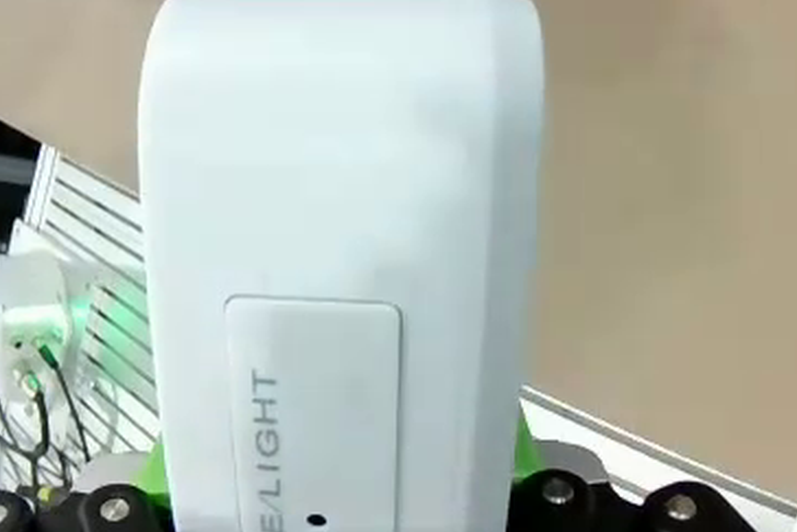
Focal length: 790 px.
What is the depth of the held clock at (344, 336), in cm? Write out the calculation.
Actual size ≈ 4.3 cm
Edge pixels: (154, 336), (522, 336)
Size in the image = 522 − 154 = 368 px
Depth = focal length × actual size ÷ size in the image = 790 × 4.3 ÷ 368 = 9.2 cm
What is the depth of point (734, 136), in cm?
36.7
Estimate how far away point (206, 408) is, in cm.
9.0
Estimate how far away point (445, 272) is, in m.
0.087
